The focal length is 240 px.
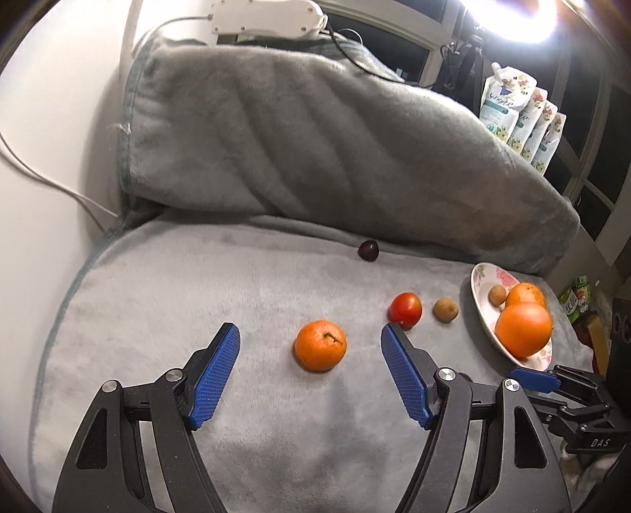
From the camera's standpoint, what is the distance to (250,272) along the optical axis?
0.22 meters

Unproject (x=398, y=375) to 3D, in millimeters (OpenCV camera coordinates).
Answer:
(38, 48, 91)

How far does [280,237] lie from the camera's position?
26.7cm

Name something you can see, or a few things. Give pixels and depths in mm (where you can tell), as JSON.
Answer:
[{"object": "brown fruit", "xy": [445, 310], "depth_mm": 222}, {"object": "tomato", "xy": [405, 310], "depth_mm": 205}, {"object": "floral plate", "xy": [483, 311]}, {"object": "dark plum", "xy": [368, 250], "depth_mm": 269}, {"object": "grey blanket-covered cushion", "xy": [315, 138], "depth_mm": 206}, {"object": "mandarin", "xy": [320, 345], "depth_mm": 157}]

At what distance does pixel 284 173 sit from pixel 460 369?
267 millimetres

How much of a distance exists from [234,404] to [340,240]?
0.21 metres

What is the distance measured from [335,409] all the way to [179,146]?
0.865 ft

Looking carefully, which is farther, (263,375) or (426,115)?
(426,115)

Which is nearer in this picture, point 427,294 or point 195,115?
point 195,115

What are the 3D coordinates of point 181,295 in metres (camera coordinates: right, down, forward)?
(-0.109, 0.028, 0.182)

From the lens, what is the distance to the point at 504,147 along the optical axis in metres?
0.21

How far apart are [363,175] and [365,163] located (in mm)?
13

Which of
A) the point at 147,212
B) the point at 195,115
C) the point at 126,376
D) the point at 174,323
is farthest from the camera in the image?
the point at 147,212

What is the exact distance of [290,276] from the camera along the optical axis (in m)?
0.23

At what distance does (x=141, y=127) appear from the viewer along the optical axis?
6.12 inches

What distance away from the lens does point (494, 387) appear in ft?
0.21

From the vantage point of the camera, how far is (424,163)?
21.9 cm

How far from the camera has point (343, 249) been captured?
0.912 feet
